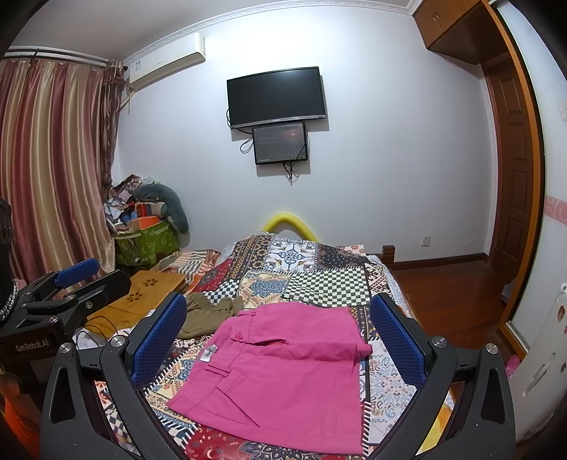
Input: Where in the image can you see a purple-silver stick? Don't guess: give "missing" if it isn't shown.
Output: missing
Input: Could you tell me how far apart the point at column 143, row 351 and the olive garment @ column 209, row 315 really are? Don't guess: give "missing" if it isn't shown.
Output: roughly 58.7 cm
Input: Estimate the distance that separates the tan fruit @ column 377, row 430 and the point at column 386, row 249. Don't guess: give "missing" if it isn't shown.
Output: missing
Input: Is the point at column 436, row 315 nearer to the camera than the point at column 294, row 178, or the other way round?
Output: the point at column 436, row 315
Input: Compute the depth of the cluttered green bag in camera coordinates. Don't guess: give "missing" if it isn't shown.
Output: roughly 152.7 cm
